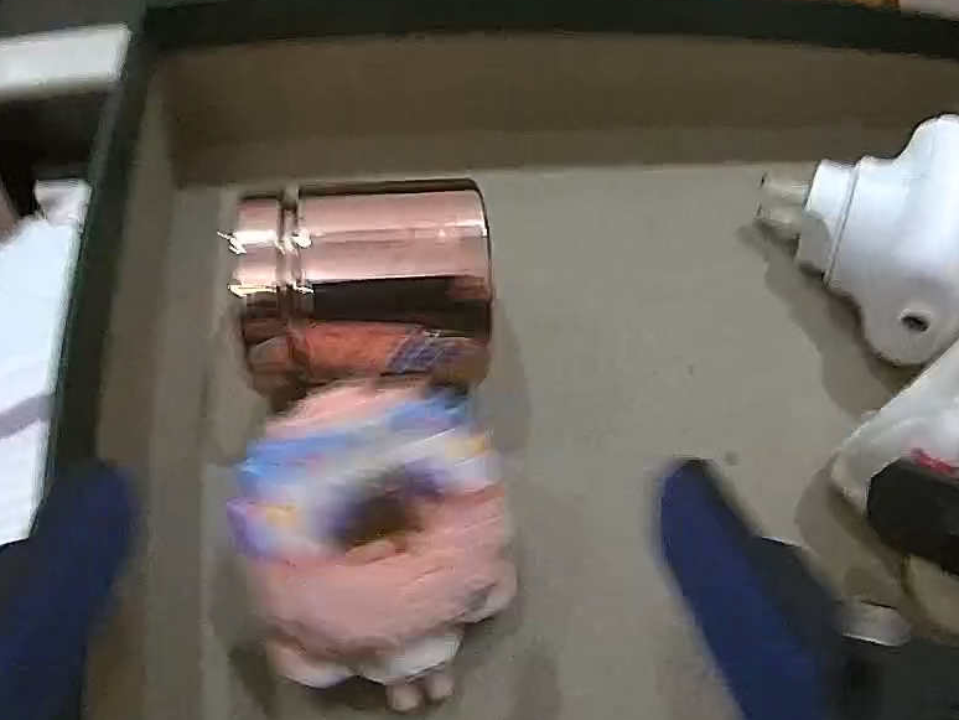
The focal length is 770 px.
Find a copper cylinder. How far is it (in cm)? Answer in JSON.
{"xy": [346, 276], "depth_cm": 14.9}
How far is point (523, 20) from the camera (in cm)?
19.9
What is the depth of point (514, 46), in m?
0.203
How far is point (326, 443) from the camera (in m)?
0.130
